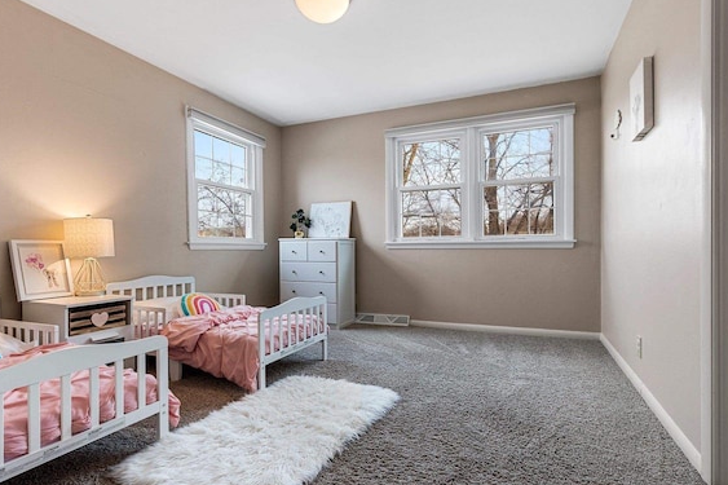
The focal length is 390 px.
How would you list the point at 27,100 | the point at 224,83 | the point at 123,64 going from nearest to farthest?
the point at 27,100, the point at 123,64, the point at 224,83

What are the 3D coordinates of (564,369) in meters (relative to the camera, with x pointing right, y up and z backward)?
(1.46, -0.92, -2.76)

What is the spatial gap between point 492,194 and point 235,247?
2797 millimetres

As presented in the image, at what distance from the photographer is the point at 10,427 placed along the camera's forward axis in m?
1.30

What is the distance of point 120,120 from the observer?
312 centimetres

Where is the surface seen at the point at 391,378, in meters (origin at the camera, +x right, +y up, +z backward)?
(0.19, -0.93, -2.64)

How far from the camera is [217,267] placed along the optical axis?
4013 mm

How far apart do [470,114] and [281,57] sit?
1994mm

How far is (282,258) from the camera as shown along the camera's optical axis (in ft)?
14.8

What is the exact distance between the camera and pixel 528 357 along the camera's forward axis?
3.07m

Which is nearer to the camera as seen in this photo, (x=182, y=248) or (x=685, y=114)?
(x=685, y=114)

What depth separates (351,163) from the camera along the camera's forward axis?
4659 mm

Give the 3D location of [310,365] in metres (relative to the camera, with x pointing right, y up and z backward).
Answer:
(-0.40, -0.93, -2.94)

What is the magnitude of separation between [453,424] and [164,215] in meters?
2.92

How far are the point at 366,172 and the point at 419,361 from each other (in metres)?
2.38

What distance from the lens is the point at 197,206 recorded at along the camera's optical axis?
380 centimetres

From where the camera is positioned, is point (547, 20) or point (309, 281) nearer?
point (547, 20)

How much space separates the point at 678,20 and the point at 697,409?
1665 mm

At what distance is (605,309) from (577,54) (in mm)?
2184

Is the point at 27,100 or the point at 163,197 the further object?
the point at 163,197

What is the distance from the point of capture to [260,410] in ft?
6.82

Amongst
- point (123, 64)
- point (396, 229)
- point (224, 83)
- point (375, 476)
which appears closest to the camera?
point (375, 476)

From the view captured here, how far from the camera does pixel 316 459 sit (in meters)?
1.59
